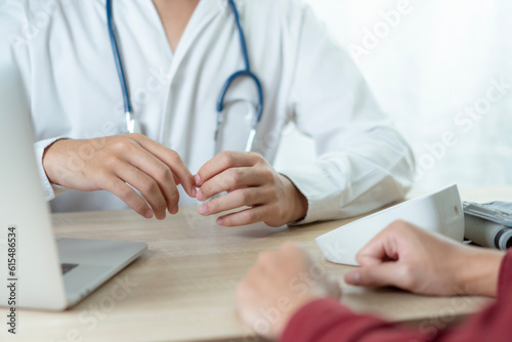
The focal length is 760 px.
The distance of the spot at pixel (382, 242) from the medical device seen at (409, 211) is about 0.069 meters.
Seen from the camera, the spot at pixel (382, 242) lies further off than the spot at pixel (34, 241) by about 0.096 meters.
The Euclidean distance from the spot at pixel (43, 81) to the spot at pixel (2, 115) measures 0.545 meters.
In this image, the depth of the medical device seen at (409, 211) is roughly 0.742 meters.
